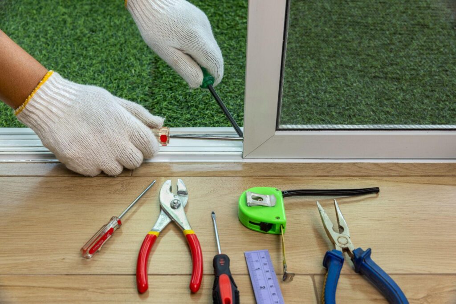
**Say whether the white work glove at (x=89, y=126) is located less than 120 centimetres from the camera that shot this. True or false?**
True.

